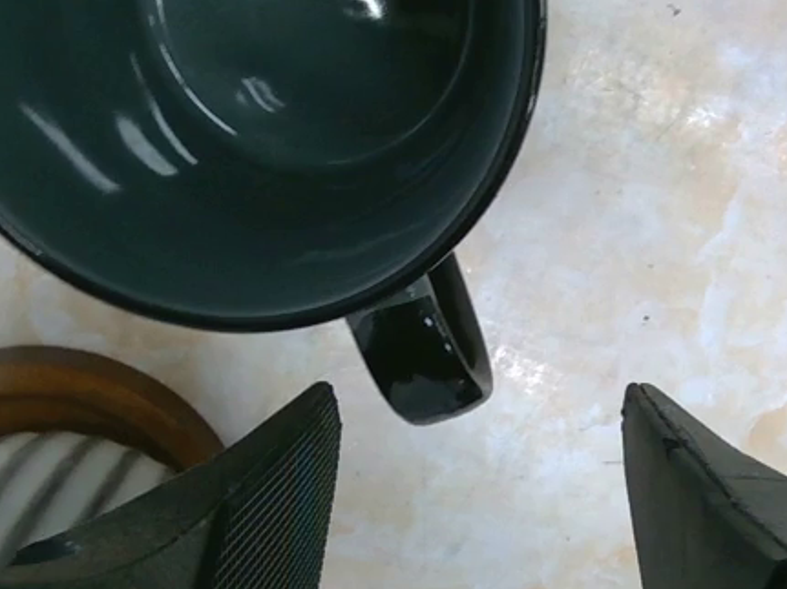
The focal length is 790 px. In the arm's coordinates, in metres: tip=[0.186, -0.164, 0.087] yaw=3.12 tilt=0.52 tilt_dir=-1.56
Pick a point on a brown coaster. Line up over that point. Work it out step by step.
Brown coaster: pixel (31, 394)
Spot straight below the gripper: (485, 277)
Error right in the image ≈ -0.126 m
Error up in the image ≈ -0.031 m
Image right, in the arm's axes = (cos(yaw), sin(yaw)) = (cos(3.12), sin(3.12)) = (-1.000, 0.022)
Image up, in the arm's axes = (-sin(yaw), cos(yaw)) = (-0.022, -1.000)
Move = error right × image right + error up × image up = -0.126 × (-1.000, 0.022) + (-0.031) × (-0.022, -1.000) = (0.127, 0.028) m
New position = tip + move = (0.186, -0.164) + (0.127, 0.028) = (0.313, -0.136) m
Length of the move = √(0.127² + 0.028²) = 0.130 m
Lined up before the move (within 0.02 m)? 0.130 ≥ 0.02, so no
